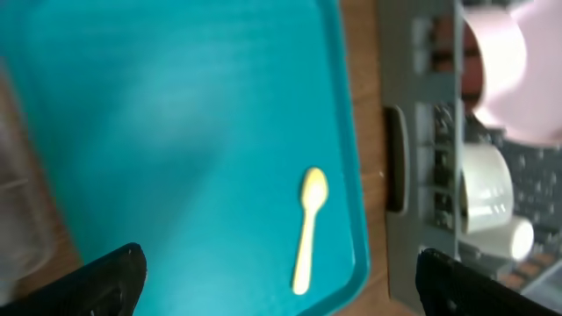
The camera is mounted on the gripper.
Where along the depth axis is the grey dish rack at (x=430, y=128), counting from the camera? Tell me briefly.
About 35 cm from the camera.
In this picture, the grey dish rack at (x=430, y=128) is left of the gripper or right? Tell me briefly.
Right.
